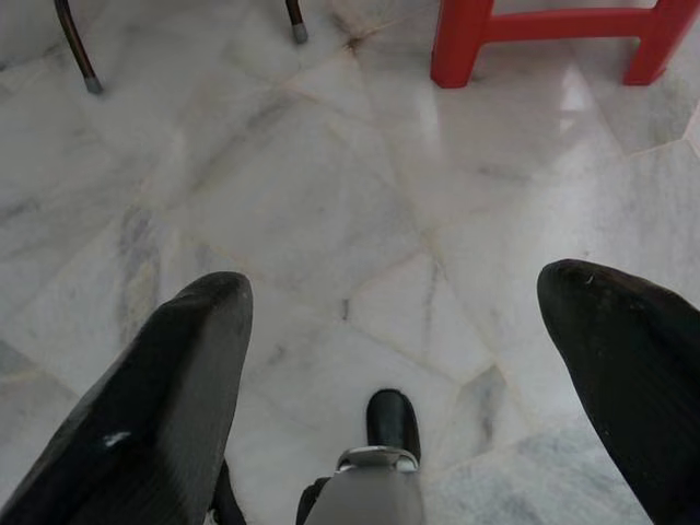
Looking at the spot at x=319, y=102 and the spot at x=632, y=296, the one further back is the spot at x=319, y=102.
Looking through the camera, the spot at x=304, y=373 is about 65.5 cm away.
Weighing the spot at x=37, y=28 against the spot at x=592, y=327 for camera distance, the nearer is the spot at x=592, y=327.
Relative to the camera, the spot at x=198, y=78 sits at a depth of 82.1 cm.
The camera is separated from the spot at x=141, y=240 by 77.0 cm.
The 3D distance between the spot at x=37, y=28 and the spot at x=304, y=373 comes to 84.9 cm.
